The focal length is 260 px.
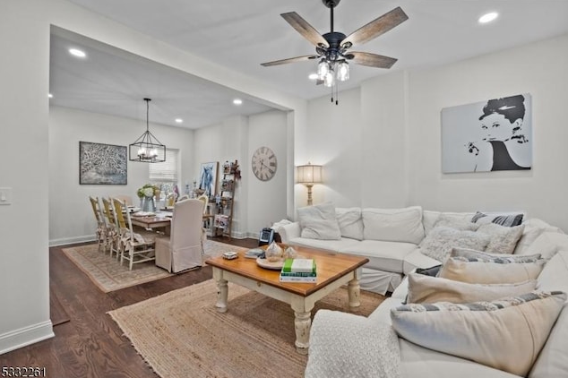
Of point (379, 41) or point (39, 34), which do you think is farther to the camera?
point (379, 41)

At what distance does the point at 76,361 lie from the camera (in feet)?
5.96

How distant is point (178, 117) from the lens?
20.2 ft

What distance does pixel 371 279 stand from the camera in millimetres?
2852

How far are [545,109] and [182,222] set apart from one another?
14.8 ft

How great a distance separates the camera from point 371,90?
3.96 metres

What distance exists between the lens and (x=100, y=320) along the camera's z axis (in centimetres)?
235

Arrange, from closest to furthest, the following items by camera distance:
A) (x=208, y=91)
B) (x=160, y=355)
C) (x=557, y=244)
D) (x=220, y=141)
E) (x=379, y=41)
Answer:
(x=557, y=244), (x=160, y=355), (x=379, y=41), (x=208, y=91), (x=220, y=141)

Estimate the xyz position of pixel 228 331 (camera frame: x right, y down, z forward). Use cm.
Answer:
(-45, 116, 213)

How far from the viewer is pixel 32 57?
203cm

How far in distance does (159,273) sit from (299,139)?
3110 millimetres

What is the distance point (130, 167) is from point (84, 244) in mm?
1940

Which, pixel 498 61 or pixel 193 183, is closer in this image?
pixel 498 61

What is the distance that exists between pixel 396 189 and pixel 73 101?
5916mm

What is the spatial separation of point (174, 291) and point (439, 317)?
9.21ft

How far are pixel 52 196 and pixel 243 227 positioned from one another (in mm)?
3769

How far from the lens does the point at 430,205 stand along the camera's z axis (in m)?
3.63

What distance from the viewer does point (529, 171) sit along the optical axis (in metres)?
2.94

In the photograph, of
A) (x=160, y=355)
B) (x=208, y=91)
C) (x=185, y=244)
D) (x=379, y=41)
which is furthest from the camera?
(x=208, y=91)

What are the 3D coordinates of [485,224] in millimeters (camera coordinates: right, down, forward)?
(1927, 340, 2515)

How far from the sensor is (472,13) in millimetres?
2444

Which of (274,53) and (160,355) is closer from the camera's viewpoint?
(160,355)

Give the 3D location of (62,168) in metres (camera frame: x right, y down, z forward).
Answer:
(-4.44, -0.40, 5.29)
